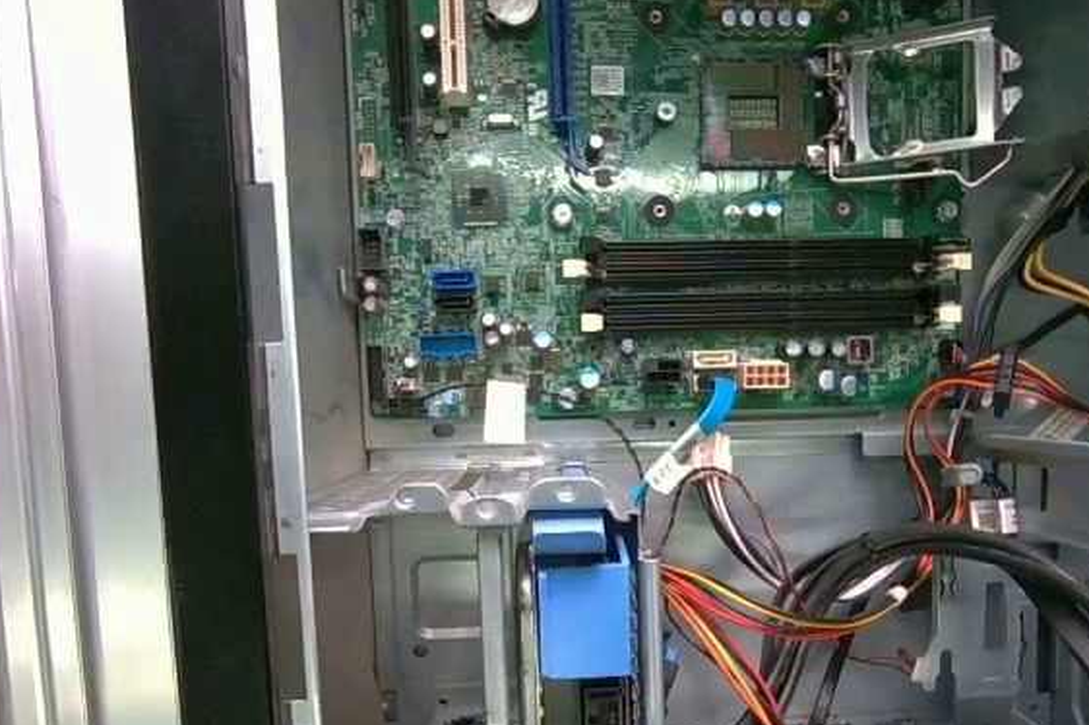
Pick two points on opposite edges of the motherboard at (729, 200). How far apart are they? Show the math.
Physical span ≈ 24.6 cm
Edges: (357, 204), (959, 199)
Span in the image = √((959 - 357)² + (204 - 199)²) = 602 px
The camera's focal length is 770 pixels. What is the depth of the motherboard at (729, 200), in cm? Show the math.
Distance = focal length · physical span / span in the image = 770 · 24.6 / 602 = 31.5 cm
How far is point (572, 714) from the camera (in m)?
0.185
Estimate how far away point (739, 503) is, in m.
0.330
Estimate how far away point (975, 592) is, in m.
0.286
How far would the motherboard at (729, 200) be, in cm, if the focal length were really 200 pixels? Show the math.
Distance = focal length · physical span / span in the image = 200 · 24.6 / 602 = 8.2 cm
